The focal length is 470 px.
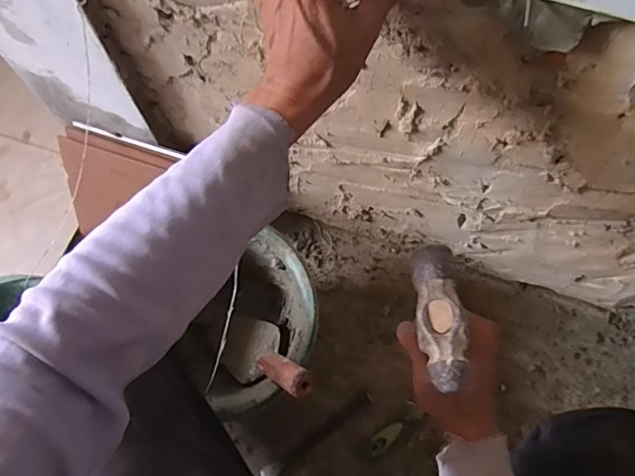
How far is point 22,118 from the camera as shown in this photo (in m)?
0.901

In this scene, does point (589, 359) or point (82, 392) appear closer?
point (82, 392)

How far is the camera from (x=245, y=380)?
66.8cm

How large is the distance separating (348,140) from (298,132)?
0.229m

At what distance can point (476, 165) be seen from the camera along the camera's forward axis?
0.526 meters

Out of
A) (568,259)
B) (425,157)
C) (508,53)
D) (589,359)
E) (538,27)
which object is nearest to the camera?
(538,27)

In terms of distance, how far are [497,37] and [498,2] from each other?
3.7 centimetres

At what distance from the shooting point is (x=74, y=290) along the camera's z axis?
10.80 inches

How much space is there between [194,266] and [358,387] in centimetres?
49.4

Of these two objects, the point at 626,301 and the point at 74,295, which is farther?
the point at 626,301

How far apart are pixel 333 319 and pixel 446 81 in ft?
1.527

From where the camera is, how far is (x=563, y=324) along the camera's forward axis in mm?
778

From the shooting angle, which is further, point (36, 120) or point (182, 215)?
point (36, 120)

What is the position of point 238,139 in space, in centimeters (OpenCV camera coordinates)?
(-5.3, -6.5, 31.8)

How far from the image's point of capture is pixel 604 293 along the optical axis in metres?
0.701

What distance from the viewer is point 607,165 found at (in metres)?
0.455

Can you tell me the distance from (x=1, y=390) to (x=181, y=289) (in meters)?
0.114

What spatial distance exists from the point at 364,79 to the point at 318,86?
15.3cm

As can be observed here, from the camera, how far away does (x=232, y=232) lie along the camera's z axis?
340 mm

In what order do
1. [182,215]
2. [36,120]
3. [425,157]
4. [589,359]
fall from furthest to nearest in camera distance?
[36,120], [589,359], [425,157], [182,215]

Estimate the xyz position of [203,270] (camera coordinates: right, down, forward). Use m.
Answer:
(-0.081, 0.023, 0.331)

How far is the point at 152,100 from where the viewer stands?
0.629m

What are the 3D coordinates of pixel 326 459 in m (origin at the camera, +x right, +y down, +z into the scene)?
(0.014, 0.341, 0.701)
